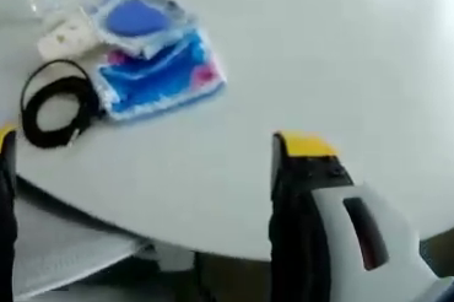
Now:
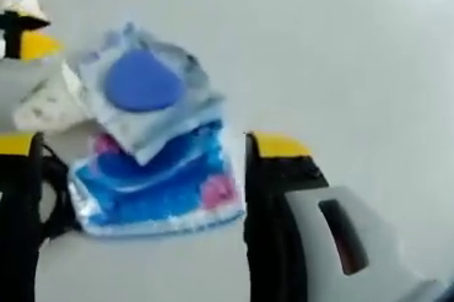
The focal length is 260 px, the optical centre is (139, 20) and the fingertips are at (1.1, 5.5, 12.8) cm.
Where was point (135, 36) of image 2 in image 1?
out of view
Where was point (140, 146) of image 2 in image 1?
[144, 48]
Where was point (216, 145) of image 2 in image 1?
[198, 39]
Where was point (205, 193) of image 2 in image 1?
[193, 76]
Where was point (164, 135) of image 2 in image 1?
[160, 41]
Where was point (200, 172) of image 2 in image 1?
[188, 63]
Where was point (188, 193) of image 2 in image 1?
[181, 77]
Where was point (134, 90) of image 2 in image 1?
[131, 23]
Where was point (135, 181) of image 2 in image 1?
[142, 71]
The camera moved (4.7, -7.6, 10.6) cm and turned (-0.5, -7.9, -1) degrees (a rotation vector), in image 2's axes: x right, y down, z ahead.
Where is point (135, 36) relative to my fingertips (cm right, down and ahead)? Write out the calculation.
Same point in image 1: out of view, so can't triangulate
Depth by eye ≈ 36.5 cm
Right of the camera = (x - centre x) * depth / focal length = (135 - 139) * 36.5 / 260 = -0.6 cm
Down from the camera = (y - centre y) * depth / focal length = (36 - 20) * 36.5 / 260 = 2.2 cm
From the fingertips = (right, down, depth) - fingertips = (-0.6, 2.2, 36.5) - (1.1, 5.5, 12.8) = (-1.7, -3.3, 23.7) cm
Would closing now pinch that exact spot? no
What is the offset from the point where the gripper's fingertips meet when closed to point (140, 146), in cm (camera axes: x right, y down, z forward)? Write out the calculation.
Same point in image 1: (144, 48)
Lens distortion: too large to triangulate
Depth by eye ≈ 19.9 cm
Right of the camera ≈ 0.1 cm
Down from the camera ≈ 10.5 cm
From the fingertips = (right, down, depth) - fingertips = (0.1, 10.5, 19.9) - (1.1, 5.5, 12.8) = (-1.0, 5.0, 7.1) cm
Would closing now pinch that exact spot? no
